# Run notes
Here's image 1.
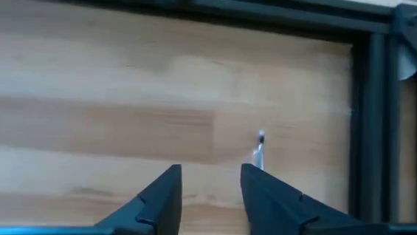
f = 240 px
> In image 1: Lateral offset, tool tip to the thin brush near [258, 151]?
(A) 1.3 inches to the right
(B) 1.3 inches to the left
A
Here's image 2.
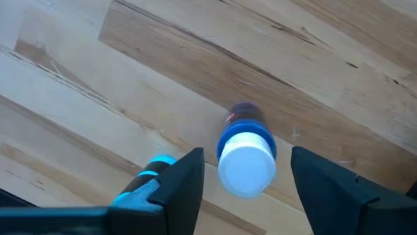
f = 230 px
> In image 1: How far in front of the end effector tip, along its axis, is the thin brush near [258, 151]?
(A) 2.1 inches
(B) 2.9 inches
A
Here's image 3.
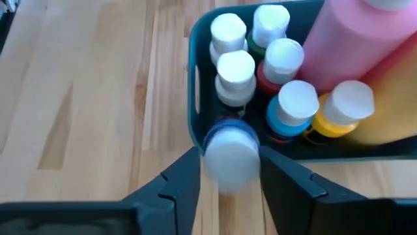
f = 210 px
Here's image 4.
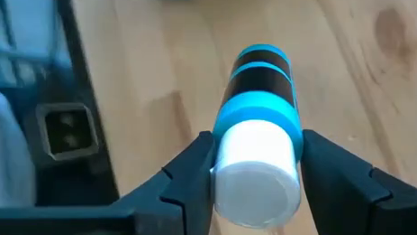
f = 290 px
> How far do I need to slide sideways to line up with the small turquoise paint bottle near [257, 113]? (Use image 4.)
0.1 inches to the left
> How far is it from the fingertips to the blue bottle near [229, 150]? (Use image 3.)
0.5 inches
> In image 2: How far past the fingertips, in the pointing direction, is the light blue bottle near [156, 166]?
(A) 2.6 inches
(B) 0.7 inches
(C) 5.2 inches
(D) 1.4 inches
A
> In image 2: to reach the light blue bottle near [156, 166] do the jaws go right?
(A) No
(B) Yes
A
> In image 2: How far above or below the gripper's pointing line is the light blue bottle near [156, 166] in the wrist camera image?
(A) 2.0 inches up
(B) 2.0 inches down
B
